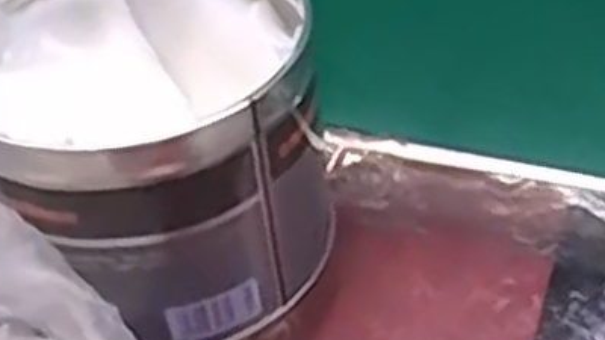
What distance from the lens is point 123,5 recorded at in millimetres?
442

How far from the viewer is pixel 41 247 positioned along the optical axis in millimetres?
343

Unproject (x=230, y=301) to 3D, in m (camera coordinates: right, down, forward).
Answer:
(-0.025, 0.046, 0.393)

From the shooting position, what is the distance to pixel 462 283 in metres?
0.416

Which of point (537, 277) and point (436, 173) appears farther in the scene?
point (436, 173)

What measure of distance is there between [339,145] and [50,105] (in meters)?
0.120

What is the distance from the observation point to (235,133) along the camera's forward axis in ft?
1.155

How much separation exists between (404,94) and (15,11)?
0.771m

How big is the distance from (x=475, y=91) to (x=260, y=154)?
823mm

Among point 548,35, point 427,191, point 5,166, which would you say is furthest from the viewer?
point 548,35

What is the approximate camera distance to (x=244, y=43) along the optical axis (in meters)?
0.429

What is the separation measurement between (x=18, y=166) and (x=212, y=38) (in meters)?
0.114

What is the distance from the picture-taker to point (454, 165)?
0.471 meters

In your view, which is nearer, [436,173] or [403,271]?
[403,271]

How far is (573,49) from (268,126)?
81.1 cm

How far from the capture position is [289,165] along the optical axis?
0.380m

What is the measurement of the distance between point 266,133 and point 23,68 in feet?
0.386

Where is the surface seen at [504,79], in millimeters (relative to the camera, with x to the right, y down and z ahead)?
(212, -95, 1144)

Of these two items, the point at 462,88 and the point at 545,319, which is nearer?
the point at 545,319

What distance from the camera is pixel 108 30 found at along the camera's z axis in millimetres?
443

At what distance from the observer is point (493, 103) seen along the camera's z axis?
1.165 meters

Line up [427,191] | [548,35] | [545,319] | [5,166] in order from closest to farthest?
[5,166] → [545,319] → [427,191] → [548,35]

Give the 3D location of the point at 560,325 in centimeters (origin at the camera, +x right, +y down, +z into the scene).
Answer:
(9.4, 5.7, 39.8)
